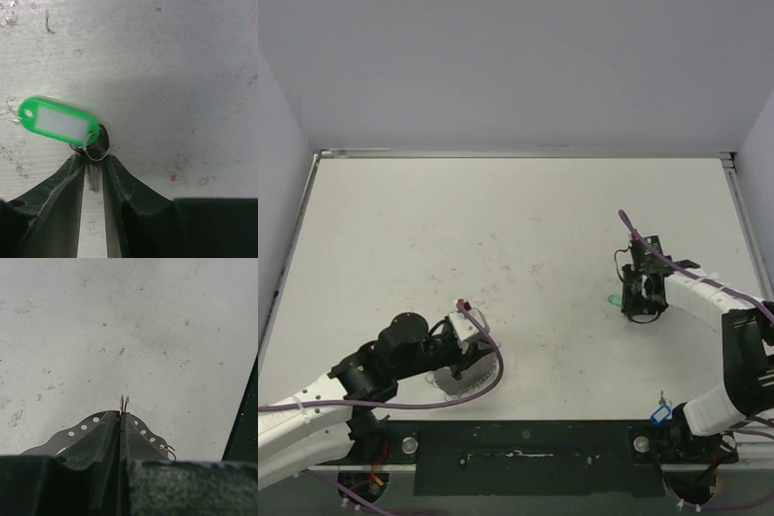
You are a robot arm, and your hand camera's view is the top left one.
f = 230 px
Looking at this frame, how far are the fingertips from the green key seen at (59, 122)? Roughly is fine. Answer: 3 cm
